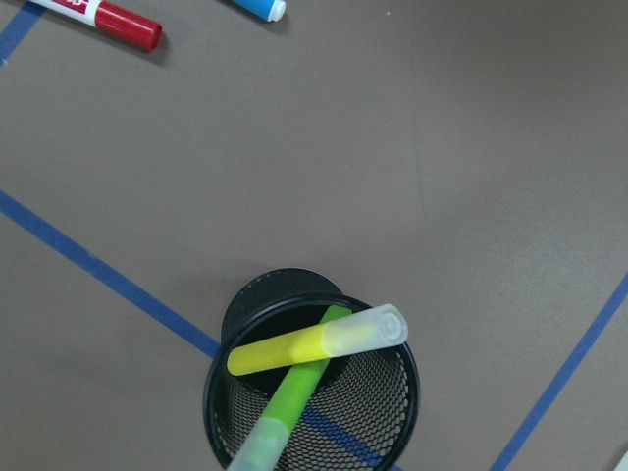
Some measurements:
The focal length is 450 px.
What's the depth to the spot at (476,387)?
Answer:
29.7 centimetres.
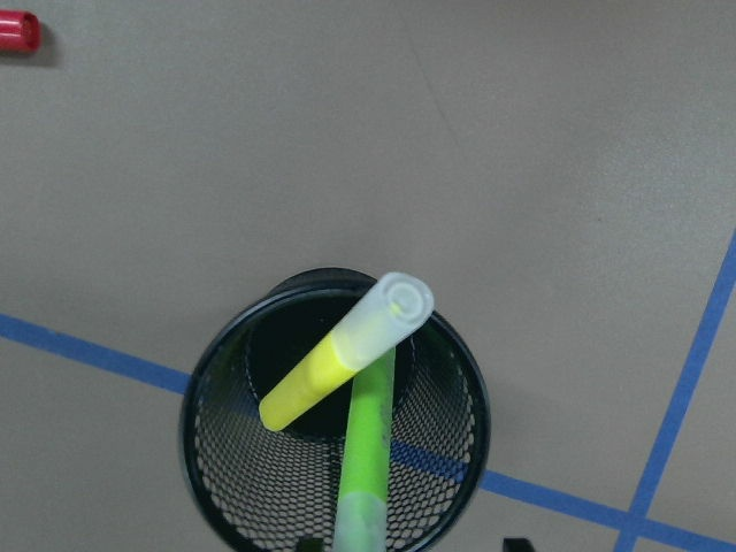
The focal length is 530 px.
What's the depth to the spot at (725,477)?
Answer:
27.1 centimetres.
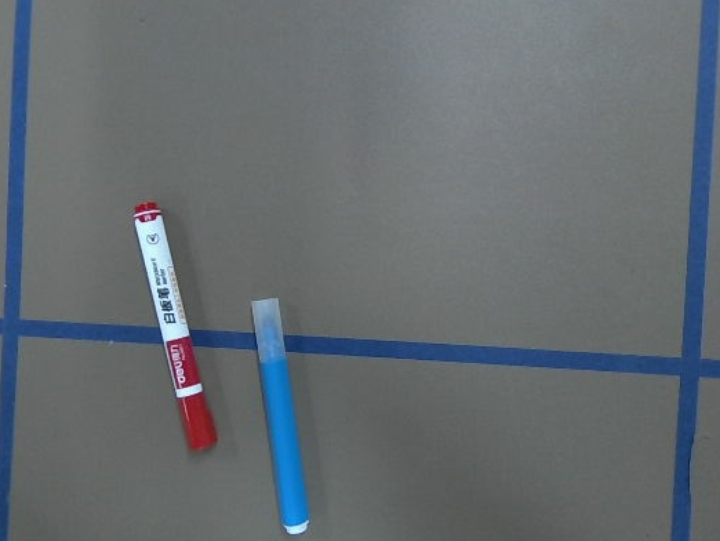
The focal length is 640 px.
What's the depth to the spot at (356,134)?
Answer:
36.8 centimetres.
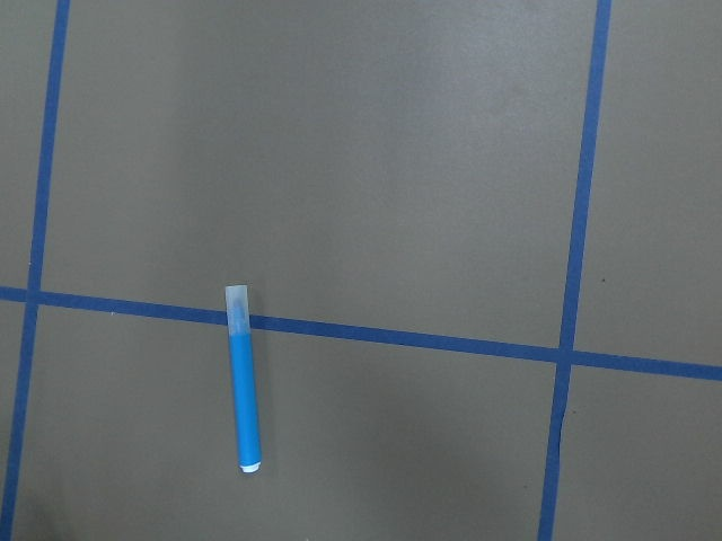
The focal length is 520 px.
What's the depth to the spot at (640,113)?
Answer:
37.0 centimetres.
